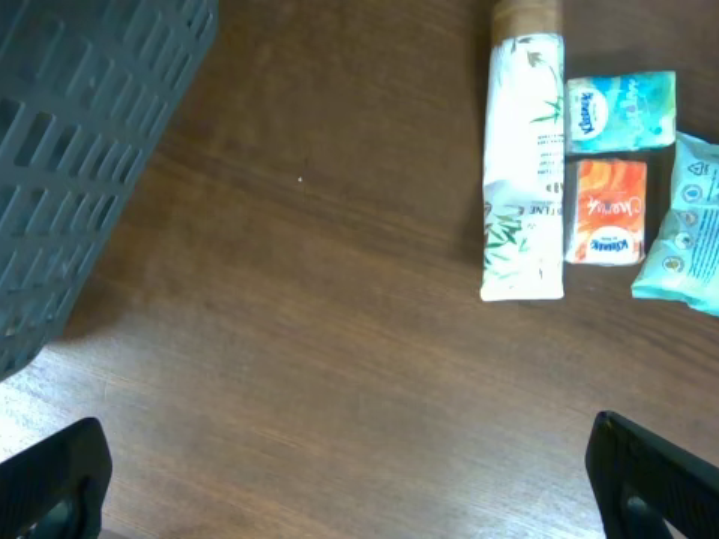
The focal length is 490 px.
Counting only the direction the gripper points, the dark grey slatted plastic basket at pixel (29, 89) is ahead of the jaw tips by 5.5 inches.
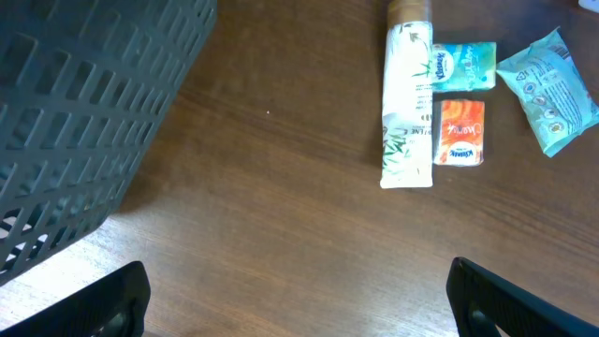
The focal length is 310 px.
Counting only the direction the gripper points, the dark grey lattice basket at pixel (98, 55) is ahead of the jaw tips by 5.6 inches.
